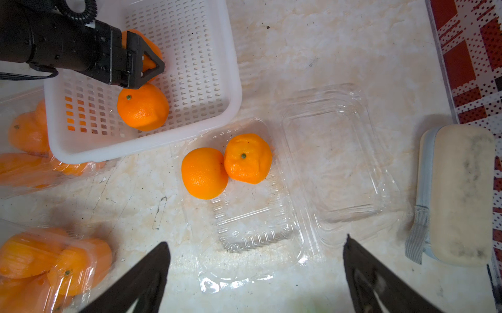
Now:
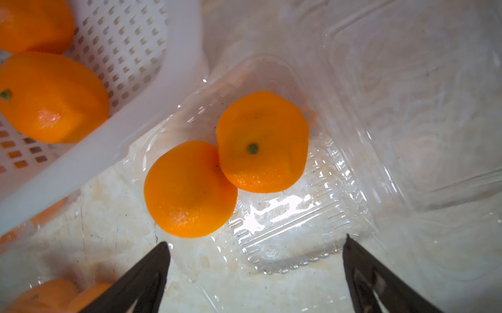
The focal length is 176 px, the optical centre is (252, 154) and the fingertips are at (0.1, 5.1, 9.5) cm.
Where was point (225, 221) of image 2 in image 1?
[217, 193]
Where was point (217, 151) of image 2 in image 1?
[224, 155]
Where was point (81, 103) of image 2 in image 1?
[159, 112]
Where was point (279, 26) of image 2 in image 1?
[268, 108]
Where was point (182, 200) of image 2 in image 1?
[203, 169]
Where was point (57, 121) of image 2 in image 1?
[144, 117]
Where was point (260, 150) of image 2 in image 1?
[247, 158]
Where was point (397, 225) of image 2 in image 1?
[312, 228]
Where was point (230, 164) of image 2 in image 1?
[230, 161]
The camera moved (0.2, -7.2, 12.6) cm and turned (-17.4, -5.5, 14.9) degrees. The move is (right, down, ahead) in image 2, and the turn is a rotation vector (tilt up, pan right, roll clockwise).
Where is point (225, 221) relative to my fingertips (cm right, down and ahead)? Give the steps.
In image 1: (217, 193)
Lens distortion: small
Corrected for the turn = (217, 193) rotated by (17.4, 5.5, -14.9) degrees = (239, 145)
Parallax in y = 145 - 221 = -76 px
Pixels from centre = 145 - 154 = -9 px
Depth = (focal length * move down - pixels from centre * move ahead) / parallax = (176 * (-7.2) - (-9) * 12.6) / (-76) = (-1267.2 - (-113.4)) / (-76) = -1153.8 / (-76) = 15.2 cm
Right of the camera ≈ -2.3 cm
Down from the camera ≈ 5.5 cm
From the fingertips = (right, down, depth) - fingertips = (-2.3, 5.5, 15.2) - (0.1, 5.1, 9.5) = (-2.4, 0.4, 5.7) cm
Between the fingers? no
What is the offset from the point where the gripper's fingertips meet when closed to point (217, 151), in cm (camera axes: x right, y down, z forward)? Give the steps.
In image 1: (224, 155)
Lens distortion: small
Corrected for the turn = (224, 155) rotated by (17.4, 5.5, -14.9) degrees = (234, 106)
Parallax in y = 106 - 151 = -45 px
Pixels from centre = 106 - 154 = -48 px
Depth = (focal length * move down - pixels from centre * move ahead) / parallax = (176 * (-7.2) - (-48) * 12.6) / (-45) = (-1267.2 - (-604.8)) / (-45) = -662.4 / (-45) = 14.7 cm
Right of the camera = (x - centre x) * depth / focal length = (217 - 252) * 14.7 / 176 = -2.9 cm
Down from the camera = (y - centre y) * depth / focal length = (151 - 154) * 14.7 / 176 = -0.3 cm
From the fingertips = (right, down, depth) - fingertips = (-2.9, -0.3, 14.7) - (0.1, 5.1, 9.5) = (-3.0, -5.4, 5.2) cm
Between the fingers? no
